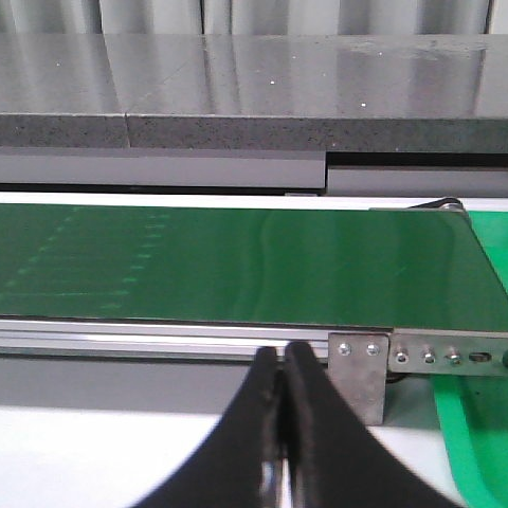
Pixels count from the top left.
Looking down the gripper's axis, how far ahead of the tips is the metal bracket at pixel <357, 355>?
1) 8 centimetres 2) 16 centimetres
2

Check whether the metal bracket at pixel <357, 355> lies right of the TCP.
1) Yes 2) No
1

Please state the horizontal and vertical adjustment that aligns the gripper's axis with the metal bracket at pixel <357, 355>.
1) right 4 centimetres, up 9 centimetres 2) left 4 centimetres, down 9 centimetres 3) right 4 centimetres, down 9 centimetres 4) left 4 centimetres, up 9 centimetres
3

